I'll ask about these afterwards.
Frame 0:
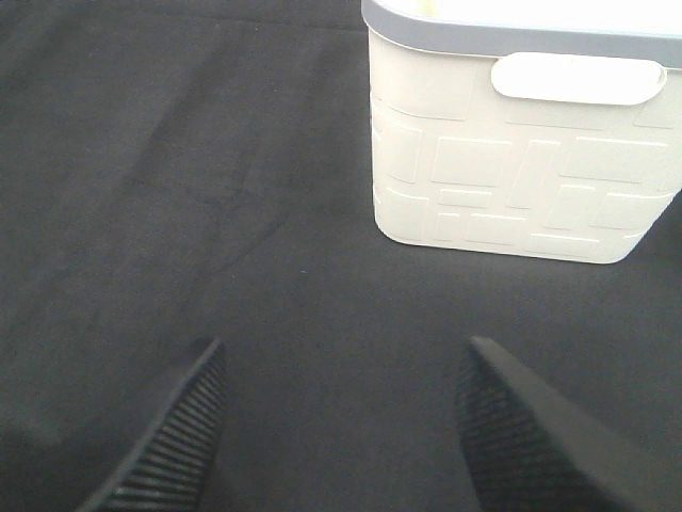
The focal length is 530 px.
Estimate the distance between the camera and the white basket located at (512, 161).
35.8 cm
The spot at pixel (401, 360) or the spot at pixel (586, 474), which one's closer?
the spot at pixel (586, 474)
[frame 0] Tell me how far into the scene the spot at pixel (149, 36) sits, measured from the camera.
66.1 cm
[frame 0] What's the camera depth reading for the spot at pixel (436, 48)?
29.2 cm
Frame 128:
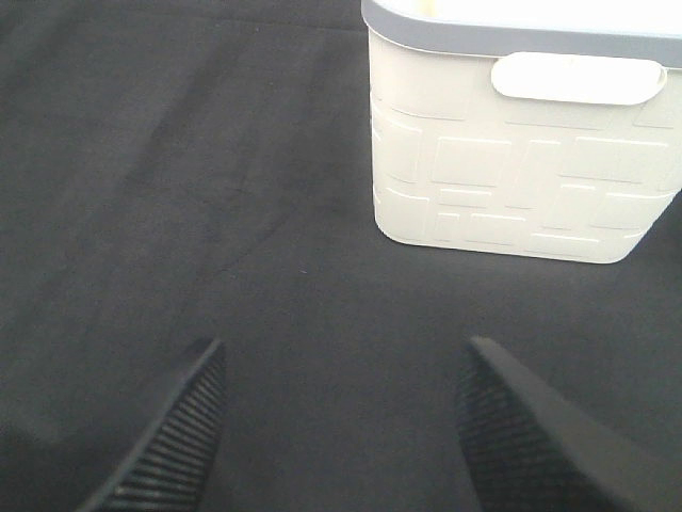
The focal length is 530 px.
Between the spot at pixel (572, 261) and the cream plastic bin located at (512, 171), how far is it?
12.5 cm
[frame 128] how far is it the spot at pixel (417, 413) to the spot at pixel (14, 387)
27.9 cm
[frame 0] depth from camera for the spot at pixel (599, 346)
39.4 cm
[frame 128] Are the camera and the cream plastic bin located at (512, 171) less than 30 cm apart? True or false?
false
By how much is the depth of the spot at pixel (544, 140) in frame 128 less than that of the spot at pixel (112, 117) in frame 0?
22.2 cm
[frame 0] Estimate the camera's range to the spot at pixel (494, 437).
9.3 cm
